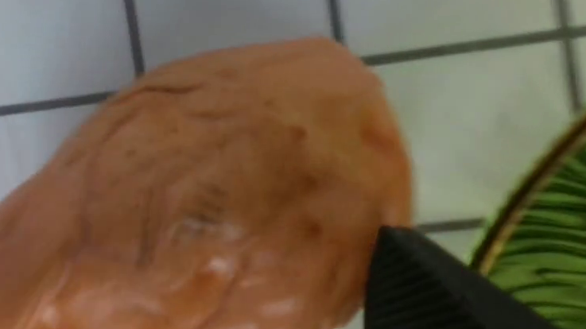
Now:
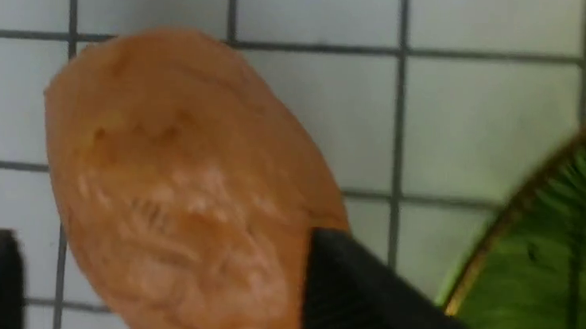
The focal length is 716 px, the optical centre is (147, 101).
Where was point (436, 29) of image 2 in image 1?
[377, 30]
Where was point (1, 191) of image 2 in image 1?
out of view
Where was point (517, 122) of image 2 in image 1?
[496, 123]
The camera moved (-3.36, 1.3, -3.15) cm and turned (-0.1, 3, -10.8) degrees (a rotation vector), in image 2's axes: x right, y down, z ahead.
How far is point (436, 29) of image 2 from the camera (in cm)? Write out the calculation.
Same point in image 1: (377, 30)
Lens distortion: small
With the camera's turn undone = (377, 30) rotated by (0.1, -3, 10.8) degrees = (346, 70)
Parallax in x = 346 - 436 = -90 px
Pixels from centre = 346 - 147 = 199 px
Depth = (focal length × move right - pixels from centre × move ahead) / parallax = (716 × (-3.36) - 199 × (-3.15)) / (-90) = (-2405.76 - (-626.85)) / (-90) = -1778.91 / (-90) = 19.8 cm
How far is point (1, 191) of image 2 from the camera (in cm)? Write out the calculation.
Same point in image 1: out of view, so can't triangulate
Depth ≈ 21.8 cm
